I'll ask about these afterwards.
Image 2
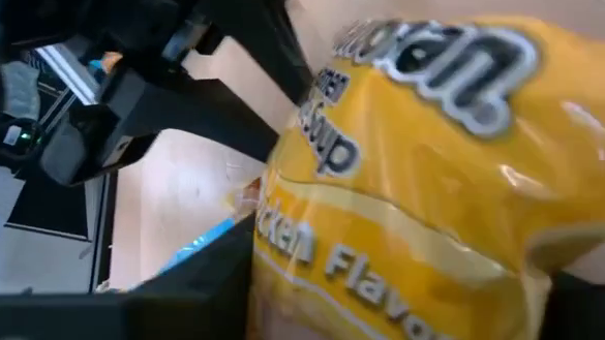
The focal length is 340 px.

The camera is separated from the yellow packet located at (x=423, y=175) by 6 cm.
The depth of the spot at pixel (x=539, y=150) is 5 cm.
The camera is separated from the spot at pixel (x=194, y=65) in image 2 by 30 cm.
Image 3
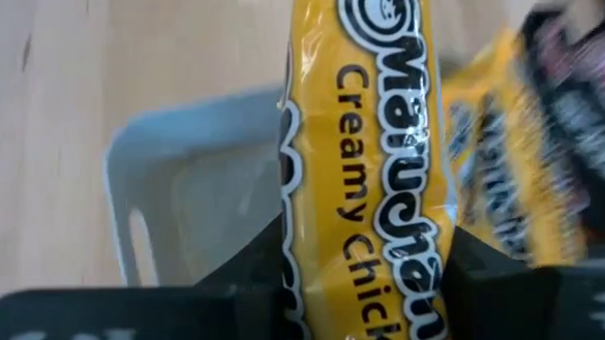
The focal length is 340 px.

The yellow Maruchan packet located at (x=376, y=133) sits 6 cm from the camera.
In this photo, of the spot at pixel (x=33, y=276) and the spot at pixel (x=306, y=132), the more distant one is the spot at pixel (x=33, y=276).
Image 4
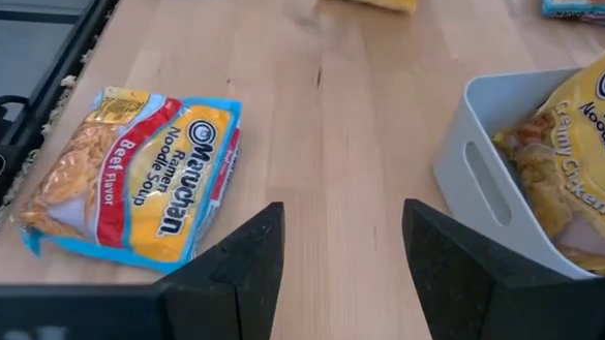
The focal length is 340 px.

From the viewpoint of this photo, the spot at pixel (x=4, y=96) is 28 cm away.
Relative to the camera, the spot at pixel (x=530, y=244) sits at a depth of 18 cm.
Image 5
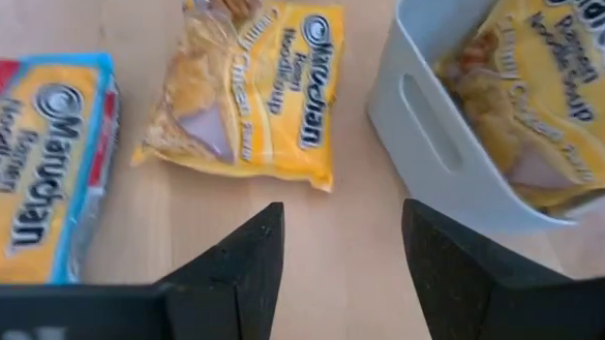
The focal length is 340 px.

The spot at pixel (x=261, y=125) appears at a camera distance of 19 cm.
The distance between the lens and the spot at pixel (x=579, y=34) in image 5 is 16 cm.
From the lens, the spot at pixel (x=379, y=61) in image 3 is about 7 cm away.
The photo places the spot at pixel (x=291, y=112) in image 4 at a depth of 31 cm.
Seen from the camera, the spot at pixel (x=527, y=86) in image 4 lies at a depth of 24 cm.
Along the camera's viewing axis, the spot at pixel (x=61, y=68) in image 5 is 20 cm out.
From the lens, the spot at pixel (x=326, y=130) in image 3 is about 6 cm away.
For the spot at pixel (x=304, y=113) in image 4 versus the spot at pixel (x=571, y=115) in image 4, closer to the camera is the spot at pixel (x=571, y=115) in image 4.
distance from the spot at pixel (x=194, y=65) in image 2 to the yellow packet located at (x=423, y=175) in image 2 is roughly 28 cm
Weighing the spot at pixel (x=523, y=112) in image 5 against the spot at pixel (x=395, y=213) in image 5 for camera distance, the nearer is the spot at pixel (x=523, y=112) in image 5.
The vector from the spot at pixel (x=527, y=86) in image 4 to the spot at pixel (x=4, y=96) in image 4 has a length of 42 cm.
